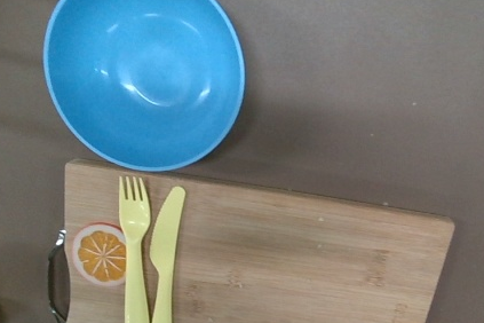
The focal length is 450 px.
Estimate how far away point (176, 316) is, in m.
0.407
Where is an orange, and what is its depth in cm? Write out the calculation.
Position in the image: (98, 246)
Edge pixels: (73, 254), (125, 254)
Span in the image = 125 - 73 = 52 px
True span ≈ 4.5 cm
Distance from the camera = focal length · true span / span in the image = 450 · 4.5 / 52 = 38.9 cm
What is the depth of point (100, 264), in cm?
38.3
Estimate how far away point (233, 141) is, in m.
0.368
